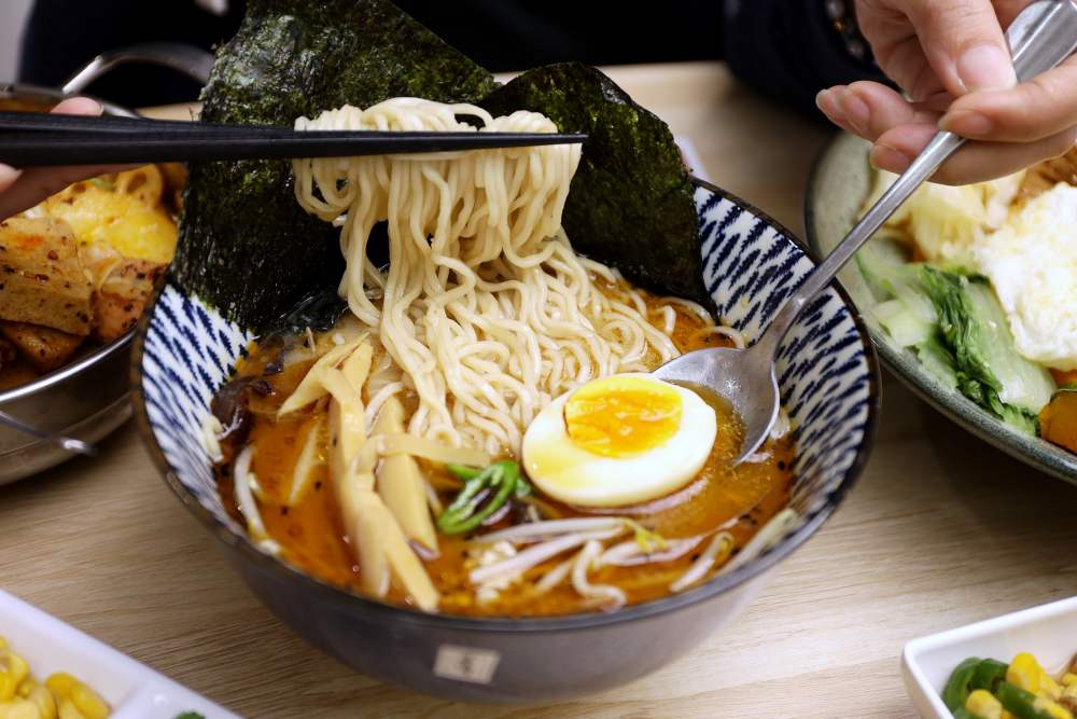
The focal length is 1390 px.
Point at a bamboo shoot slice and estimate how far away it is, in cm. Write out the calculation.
Position in the image: (403, 482)
Edges: (386, 401), (428, 548)
Size in pixels = sqrt((428 - 386)^2 + (548 - 401)^2) = 153 px
Actual size ≈ 4.2 cm
Distance from the camera = focal length * actual size / size in pixels = 1390 * 4.2 / 153 = 38.2 cm
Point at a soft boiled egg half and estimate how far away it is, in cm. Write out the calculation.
Position in the image: (619, 441)
Edges: (525, 460), (716, 422)
Size in pixels = sqrt((716 - 525)^2 + (460 - 422)^2) = 195 px
Actual size ≈ 5.8 cm
Distance from the camera = focal length * actual size / size in pixels = 1390 * 5.8 / 195 = 41.3 cm
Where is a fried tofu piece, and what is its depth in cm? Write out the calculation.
Position in the image: (124, 298)
Edges: (97, 339), (148, 261)
Size in pixels = sqrt((148 - 97)^2 + (339 - 261)^2) = 93 px
Actual size ≈ 3.1 cm
Distance from the camera = focal length * actual size / size in pixels = 1390 * 3.1 / 93 = 46.3 cm
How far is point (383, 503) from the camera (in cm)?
38.5
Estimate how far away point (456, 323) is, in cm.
45.3
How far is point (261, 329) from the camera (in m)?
0.46
